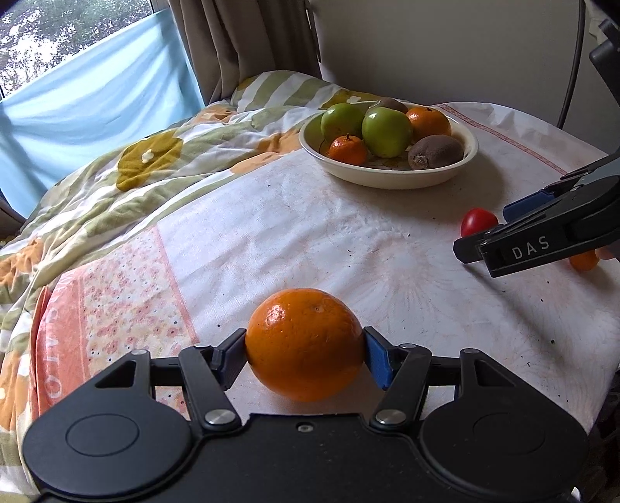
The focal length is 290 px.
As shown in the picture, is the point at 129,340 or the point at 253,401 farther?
the point at 129,340

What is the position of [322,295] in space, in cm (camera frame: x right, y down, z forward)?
(0.8, 1.3, 13.7)

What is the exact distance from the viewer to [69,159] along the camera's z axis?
979 mm

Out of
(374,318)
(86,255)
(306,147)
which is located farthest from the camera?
(86,255)

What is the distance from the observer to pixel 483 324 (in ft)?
0.541

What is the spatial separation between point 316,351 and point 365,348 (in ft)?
0.091

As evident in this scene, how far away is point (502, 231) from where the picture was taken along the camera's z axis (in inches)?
5.06

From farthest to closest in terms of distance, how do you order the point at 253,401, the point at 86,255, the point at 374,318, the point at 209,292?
the point at 86,255
the point at 209,292
the point at 374,318
the point at 253,401

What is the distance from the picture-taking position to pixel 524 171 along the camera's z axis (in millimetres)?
266

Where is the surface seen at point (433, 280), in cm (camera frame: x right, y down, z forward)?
(9.1, 0.8, 19.4)

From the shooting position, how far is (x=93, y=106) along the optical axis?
0.926 m

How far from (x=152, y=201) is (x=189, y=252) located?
52.2cm

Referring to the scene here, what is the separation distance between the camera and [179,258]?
0.819 ft

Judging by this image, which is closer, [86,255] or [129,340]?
[129,340]

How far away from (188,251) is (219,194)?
0.284 ft

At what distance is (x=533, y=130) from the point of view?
291 mm

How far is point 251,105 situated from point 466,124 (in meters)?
0.906

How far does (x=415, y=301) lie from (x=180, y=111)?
148.5 centimetres

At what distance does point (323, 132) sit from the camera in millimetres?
306

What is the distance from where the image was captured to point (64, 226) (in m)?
0.666

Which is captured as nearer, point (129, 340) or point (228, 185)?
point (129, 340)

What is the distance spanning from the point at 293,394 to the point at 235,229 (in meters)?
0.177

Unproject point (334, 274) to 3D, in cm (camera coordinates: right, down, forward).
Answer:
(2.1, 0.4, 21.1)
